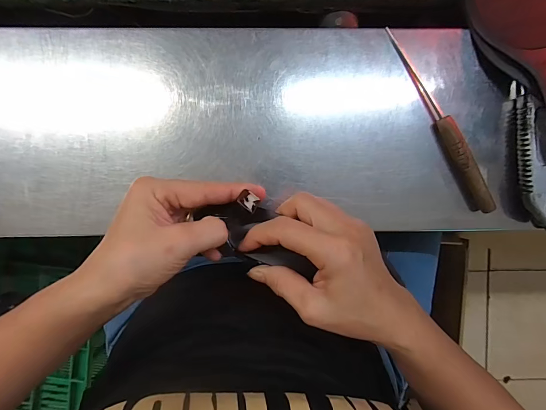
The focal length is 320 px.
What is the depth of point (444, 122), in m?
0.301
